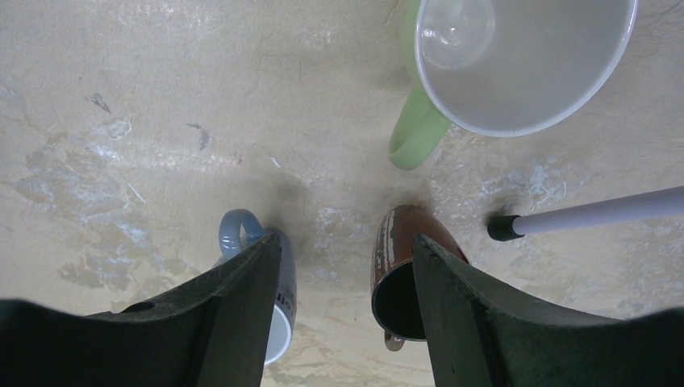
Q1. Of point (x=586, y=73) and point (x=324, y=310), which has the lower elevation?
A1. point (x=324, y=310)

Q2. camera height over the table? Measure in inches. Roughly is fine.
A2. approx. 10 inches

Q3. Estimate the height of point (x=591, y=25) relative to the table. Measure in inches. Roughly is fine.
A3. approx. 3 inches

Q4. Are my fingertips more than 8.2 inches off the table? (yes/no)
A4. no

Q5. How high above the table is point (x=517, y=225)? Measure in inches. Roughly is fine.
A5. approx. 1 inch

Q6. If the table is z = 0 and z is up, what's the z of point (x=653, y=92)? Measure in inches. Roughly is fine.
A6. approx. 0 inches

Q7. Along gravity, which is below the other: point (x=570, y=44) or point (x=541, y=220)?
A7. point (x=541, y=220)

